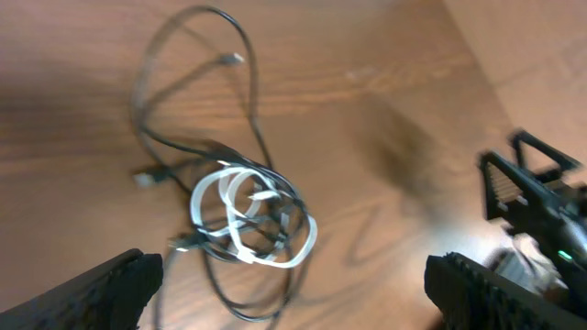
From the camera, how far is the surface at 251,189?
a: 18.1 centimetres
b: 37.0 centimetres
Answer: b
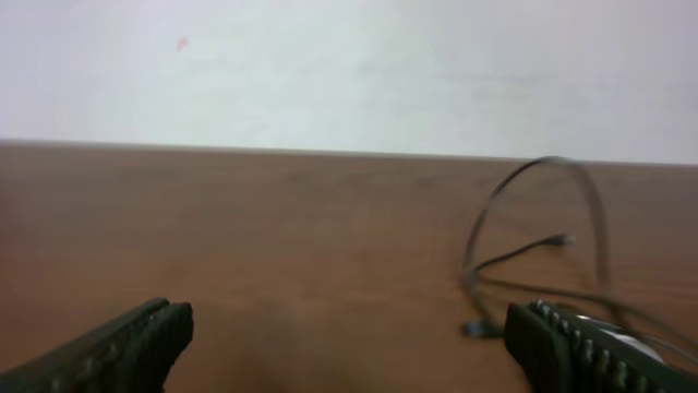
From the camera, how far is the surface at 217,24?
a: 23.4 centimetres
b: 111.2 centimetres
c: 242.3 centimetres
d: 51.0 centimetres
Answer: d
